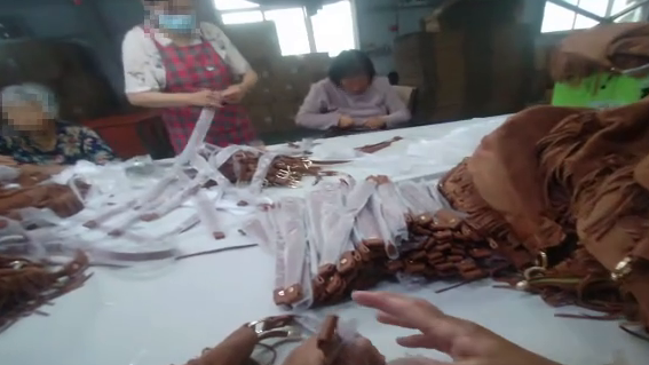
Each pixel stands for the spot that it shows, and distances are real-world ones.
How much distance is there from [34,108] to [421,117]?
5.066 m

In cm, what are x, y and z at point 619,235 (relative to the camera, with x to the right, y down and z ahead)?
(29.9, 7.2, 35.3)

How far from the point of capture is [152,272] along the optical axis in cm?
62.2

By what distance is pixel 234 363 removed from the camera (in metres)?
0.333

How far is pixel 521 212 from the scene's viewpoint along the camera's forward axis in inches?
18.45

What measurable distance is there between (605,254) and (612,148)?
0.221 meters

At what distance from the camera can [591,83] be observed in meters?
1.525

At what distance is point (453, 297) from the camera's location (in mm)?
448

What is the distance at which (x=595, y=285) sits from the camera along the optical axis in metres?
0.386

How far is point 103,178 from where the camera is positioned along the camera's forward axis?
43.76 inches

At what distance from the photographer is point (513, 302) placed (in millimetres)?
425

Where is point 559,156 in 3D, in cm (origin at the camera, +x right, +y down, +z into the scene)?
(32.6, -4.7, 49.7)

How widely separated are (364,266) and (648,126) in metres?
0.455

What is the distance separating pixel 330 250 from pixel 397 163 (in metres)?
0.667

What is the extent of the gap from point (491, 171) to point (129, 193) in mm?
950

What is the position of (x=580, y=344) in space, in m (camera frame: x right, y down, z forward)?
(0.265, 0.221, 0.346)

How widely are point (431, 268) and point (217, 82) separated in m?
1.570

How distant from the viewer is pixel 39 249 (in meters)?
0.714
